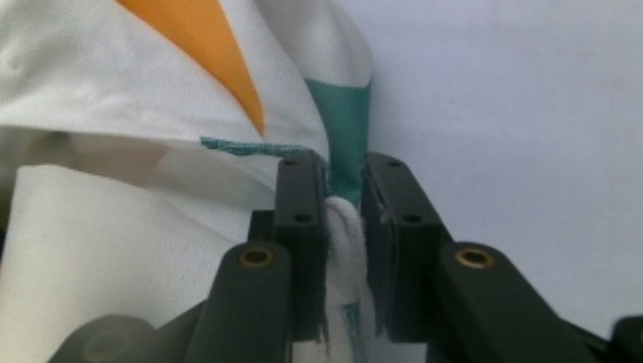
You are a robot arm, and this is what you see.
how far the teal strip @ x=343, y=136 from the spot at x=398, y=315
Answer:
about 3.0 inches
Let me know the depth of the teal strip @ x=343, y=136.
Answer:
about 5.6 inches
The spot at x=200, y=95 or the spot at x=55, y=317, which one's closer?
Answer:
the spot at x=55, y=317
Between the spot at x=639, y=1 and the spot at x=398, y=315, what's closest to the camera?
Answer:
the spot at x=398, y=315
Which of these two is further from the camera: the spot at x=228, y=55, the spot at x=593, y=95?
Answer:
the spot at x=593, y=95
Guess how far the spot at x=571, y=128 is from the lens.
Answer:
about 6.9 inches
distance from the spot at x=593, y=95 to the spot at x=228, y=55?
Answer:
about 5.8 inches
